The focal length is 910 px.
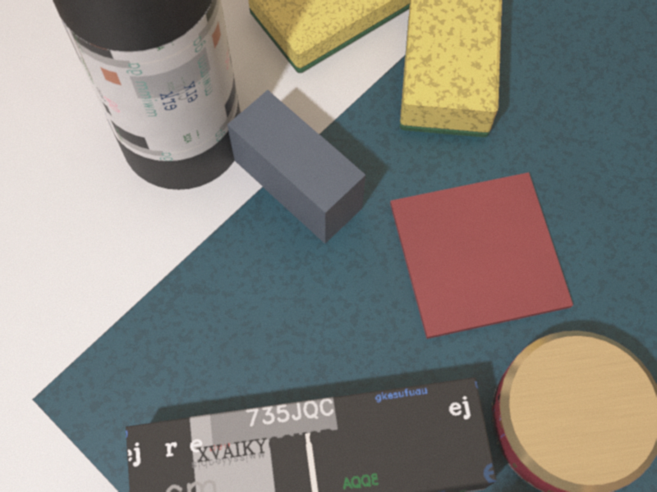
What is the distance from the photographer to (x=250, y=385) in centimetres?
50.6

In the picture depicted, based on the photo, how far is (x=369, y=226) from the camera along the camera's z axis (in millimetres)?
540

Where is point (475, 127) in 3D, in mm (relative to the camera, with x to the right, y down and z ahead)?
(89, -72, 550)

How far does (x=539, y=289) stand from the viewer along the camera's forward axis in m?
0.521

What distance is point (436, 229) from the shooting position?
0.534 meters

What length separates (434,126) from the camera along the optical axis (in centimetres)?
55.4

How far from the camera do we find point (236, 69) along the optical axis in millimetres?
579

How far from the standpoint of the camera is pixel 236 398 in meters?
0.503

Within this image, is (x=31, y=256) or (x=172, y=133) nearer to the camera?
(x=172, y=133)

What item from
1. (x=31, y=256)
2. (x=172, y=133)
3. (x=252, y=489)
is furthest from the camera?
(x=31, y=256)

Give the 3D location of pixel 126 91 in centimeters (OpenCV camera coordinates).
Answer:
(-9.8, -7.6, 44.2)

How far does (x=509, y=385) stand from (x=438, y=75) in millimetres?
188

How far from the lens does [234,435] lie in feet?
1.496

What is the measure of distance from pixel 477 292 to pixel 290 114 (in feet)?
0.485

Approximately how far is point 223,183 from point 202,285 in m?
0.066

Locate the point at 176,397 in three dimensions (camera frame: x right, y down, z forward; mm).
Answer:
(-85, 84, 503)

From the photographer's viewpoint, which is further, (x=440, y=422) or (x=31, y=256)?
(x=31, y=256)

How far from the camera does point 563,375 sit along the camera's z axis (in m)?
0.473

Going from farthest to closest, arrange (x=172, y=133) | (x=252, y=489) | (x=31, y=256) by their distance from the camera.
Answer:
(x=31, y=256)
(x=172, y=133)
(x=252, y=489)

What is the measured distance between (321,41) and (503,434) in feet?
0.850

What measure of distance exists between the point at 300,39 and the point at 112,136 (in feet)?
0.429

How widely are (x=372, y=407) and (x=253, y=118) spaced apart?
6.91 inches
